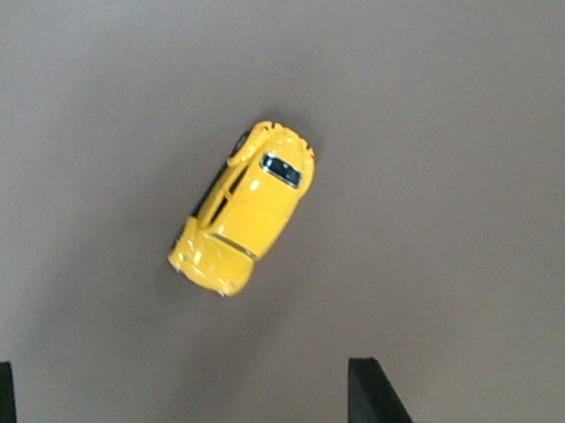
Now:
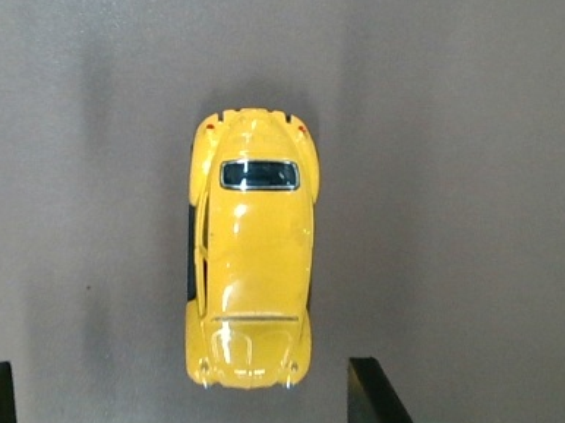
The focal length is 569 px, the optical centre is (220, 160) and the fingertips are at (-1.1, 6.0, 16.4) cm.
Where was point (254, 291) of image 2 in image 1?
[243, 230]
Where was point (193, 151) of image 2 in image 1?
[249, 136]
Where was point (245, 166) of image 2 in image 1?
[271, 159]
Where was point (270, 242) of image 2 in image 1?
[265, 208]
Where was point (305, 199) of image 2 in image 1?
[297, 196]
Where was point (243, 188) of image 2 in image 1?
[265, 171]
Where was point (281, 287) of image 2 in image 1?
[259, 236]
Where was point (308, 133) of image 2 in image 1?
[313, 161]
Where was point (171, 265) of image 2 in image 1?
[191, 190]
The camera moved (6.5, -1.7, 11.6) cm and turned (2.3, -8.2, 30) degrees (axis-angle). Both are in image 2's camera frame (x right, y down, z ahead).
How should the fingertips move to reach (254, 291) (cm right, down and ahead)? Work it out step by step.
Same point in image 1: (243, 230)
Lens distortion: small
Corrected for the turn = (243, 230) rotated by (-2.3, 8.2, -30) degrees = (361, 211)
Parallax in x = 361 - 254 = 107 px
Pixels from centre = 361 - 220 = 141 px
Depth = (focal length × move right - pixels from centre × move ahead) / parallax = (569 × 6.5 - 141 × 11.6) / 107 = (3698.5 - 1635.6) / 107 = 2062.9 / 107 = 19.3 cm
Right of the camera = (x - centre x) × depth / focal length = (254 - 220) × 19.3 / 569 = 1.2 cm
Down from the camera = (y - centre y) × depth / focal length = (291 - 160) × 19.3 / 569 = 4.4 cm
From the fingertips = (right, down, depth) - fingertips = (1.2, 4.4, 19.3) - (-1.1, 6.0, 16.4) = (2.3, -1.6, 2.9) cm
Between the fingers? no
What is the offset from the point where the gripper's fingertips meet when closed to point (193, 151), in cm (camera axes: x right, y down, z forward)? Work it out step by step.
Same point in image 1: (249, 136)
Lens distortion: small
Corrected for the turn = (249, 136) rotated by (-2.3, 8.2, -30) degrees = (318, 125)
Parallax in x = 318 - 193 = 125 px
Pixels from centre = 318 - 220 = 98 px
Depth = (focal length × move right - pixels from centre × move ahead) / parallax = (569 × 6.5 - 98 × 11.6) / 125 = (3698.5 - 1136.8) / 125 = 2561.7 / 125 = 20.5 cm
Right of the camera = (x - centre x) × depth / focal length = (193 - 220) × 20.5 / 569 = -1.0 cm
Down from the camera = (y - centre y) × depth / focal length = (151 - 160) × 20.5 / 569 = -0.3 cm
From the fingertips = (right, down, depth) - fingertips = (-1.0, -0.3, 20.5) - (-1.1, 6.0, 16.4) = (0.1, -6.3, 4.1) cm
Between the fingers? no
